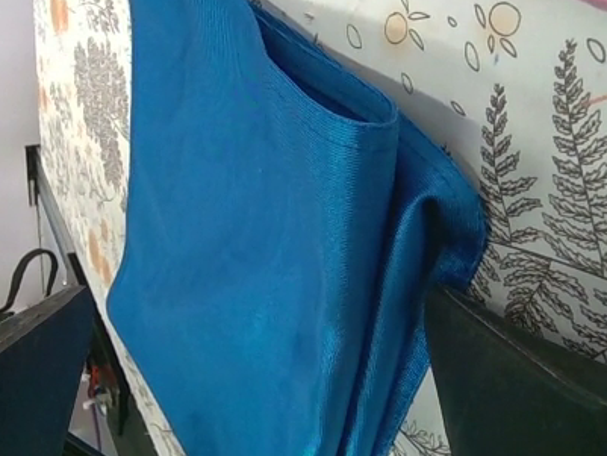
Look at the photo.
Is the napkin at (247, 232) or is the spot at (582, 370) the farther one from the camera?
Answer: The napkin at (247, 232)
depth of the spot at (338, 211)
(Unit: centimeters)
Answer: Roughly 14.7 cm
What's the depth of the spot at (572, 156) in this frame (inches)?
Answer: Roughly 4.6 in
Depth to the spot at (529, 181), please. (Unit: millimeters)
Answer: Roughly 127 mm
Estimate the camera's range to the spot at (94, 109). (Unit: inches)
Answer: Roughly 17.3 in
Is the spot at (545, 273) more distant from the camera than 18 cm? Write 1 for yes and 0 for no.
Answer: 0
